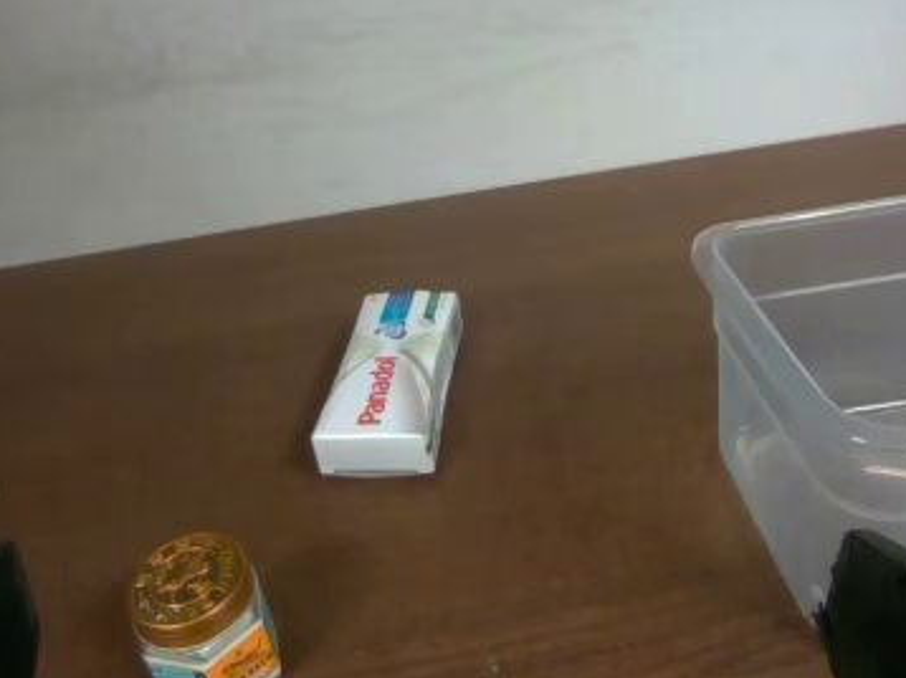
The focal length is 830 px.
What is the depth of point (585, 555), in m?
0.31
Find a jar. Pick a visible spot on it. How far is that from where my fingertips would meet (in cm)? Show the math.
Where the fingertips would meet: at (429, 580), depth ≈ 9.5 cm
Jar: at (201, 621), depth ≈ 24.8 cm
Forward = object depth - fingertip depth = 24.8 - 9.5 = 15.3 cm
Right of the fingertips ≈ -7.1 cm
Down from the fingertips ≈ 6.7 cm
Straight-line distance = sqrt(forward^2 + right^2 + down^2) = sqrt(15.3^2 + (-7.1)^2 + 6.7^2) = 18.1 cm
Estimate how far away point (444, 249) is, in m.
0.55
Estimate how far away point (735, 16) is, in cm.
57.8
